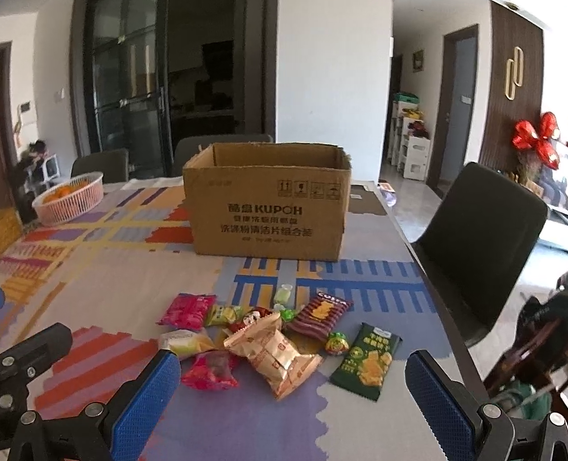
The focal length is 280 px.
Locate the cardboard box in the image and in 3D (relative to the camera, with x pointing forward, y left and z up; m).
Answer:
(269,206), at (0.376, 0.020, 0.033)

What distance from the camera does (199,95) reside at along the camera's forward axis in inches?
138.25

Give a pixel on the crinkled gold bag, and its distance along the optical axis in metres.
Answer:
(278, 357), 0.226 metres

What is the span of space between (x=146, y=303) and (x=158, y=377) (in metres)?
0.293

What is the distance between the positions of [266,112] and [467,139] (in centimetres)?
205.0

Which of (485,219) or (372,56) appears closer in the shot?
(485,219)

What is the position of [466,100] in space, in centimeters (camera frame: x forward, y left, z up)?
(264.7, -225.6, 175.4)

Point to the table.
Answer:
(244,453)

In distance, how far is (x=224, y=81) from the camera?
337.8 centimetres

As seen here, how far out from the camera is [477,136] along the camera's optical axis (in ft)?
6.513

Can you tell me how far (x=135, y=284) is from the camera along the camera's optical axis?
36.7 cm

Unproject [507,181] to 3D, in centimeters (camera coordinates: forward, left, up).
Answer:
(57.2, -61.3, 16.6)

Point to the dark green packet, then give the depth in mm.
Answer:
(367, 362), 244 mm

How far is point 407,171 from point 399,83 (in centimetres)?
214.6

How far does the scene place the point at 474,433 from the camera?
0.147 feet

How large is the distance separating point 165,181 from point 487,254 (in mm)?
971

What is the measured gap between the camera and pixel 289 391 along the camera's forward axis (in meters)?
0.216

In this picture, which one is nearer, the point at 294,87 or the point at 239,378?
the point at 239,378

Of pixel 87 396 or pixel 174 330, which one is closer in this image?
pixel 87 396

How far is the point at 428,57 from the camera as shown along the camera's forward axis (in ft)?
9.586

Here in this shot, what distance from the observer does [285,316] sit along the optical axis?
0.288 metres
